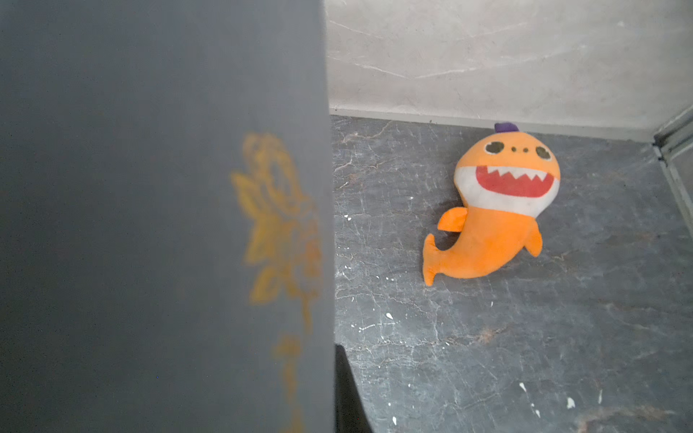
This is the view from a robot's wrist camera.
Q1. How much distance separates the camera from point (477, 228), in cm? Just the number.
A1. 32.1

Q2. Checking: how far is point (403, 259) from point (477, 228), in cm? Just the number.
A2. 10.6

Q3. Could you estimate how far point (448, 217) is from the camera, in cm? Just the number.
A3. 35.0

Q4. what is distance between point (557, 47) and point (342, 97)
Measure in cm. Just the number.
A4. 34.4

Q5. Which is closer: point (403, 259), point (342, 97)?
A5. point (403, 259)

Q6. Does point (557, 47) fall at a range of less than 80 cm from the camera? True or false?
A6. true

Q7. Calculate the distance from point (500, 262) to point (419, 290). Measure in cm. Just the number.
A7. 10.5

